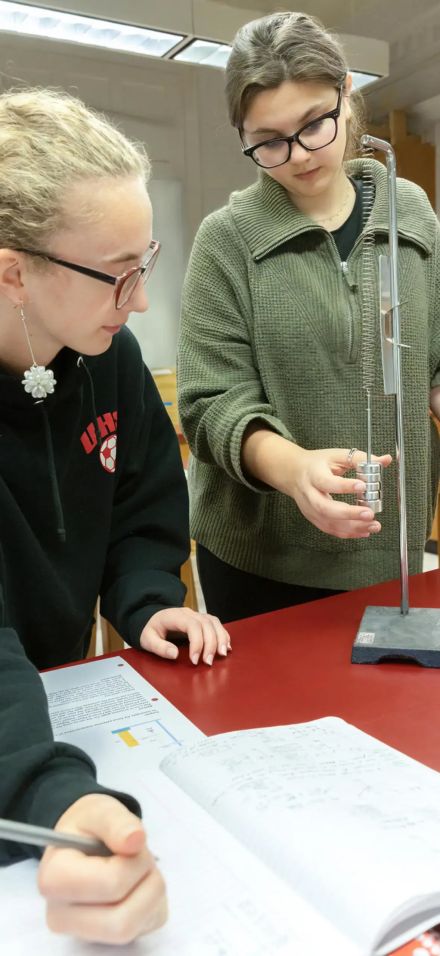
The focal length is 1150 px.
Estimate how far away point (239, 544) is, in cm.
160.2
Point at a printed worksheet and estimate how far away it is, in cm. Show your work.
Position in the image: (114, 714)
Opposite edges: (41, 678), (202, 739)
Size in pixels = sqrt((202 - 41)^2 + (739 - 678)^2) = 172 px
Actual size ≈ 17.6 cm
Distance = focal length * actual size / size in pixels = 1150 * 17.6 / 172 = 117.7 cm
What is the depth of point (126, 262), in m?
1.244
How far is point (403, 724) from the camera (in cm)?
113.9
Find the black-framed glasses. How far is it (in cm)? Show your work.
Position in the image: (116, 281)
Opposite edges: (14, 251), (148, 277)
Size in pixels = sqrt((148 - 14)^2 + (277 - 251)^2) = 136 px
Actual size ≈ 14.9 cm
Distance = focal length * actual size / size in pixels = 1150 * 14.9 / 136 = 126.0 cm
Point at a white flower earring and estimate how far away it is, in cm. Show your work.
Position in the image: (36, 373)
Opposite edges: (20, 303), (43, 398)
Size in pixels = sqrt((43 - 20)^2 + (398 - 303)^2) = 98 px
Actual size ≈ 10.8 cm
Distance = focal length * actual size / size in pixels = 1150 * 10.8 / 98 = 126.7 cm
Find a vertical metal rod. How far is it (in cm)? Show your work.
Position in the image: (396, 357)
Opposite edges: (381, 140), (403, 614)
Size in pixels = sqrt((403 - 381)^2 + (614 - 140)^2) = 475 px
Actual size ≈ 53.5 cm
Distance = focal length * actual size / size in pixels = 1150 * 53.5 / 475 = 129.5 cm
